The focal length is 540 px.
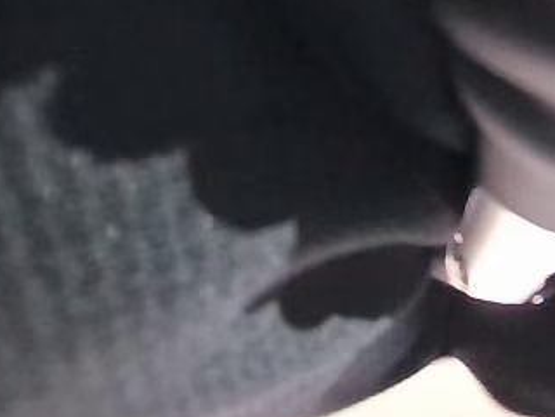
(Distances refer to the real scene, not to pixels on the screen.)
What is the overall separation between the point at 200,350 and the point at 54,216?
27 mm

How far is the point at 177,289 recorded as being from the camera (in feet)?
0.226

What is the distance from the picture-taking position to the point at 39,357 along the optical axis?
65mm

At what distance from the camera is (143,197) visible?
0.068 metres

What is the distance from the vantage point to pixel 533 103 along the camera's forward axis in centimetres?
6.5

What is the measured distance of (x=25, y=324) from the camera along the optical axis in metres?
0.064

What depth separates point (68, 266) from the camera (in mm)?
64

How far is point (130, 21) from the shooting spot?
0.065 metres

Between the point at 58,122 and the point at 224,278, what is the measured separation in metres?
0.027

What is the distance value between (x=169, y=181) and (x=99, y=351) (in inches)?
0.90

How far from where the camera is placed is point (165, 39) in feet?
0.221

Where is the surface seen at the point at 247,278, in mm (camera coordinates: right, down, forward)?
(-4, 10, 73)

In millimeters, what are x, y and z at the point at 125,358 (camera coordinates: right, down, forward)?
(-20, 20, 70)

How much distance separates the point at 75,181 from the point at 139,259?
0.012 metres

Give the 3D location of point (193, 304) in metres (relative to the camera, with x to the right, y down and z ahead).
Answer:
(-0.011, 0.013, 0.071)

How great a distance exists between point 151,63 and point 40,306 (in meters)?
0.031

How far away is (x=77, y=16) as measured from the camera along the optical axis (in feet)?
0.200
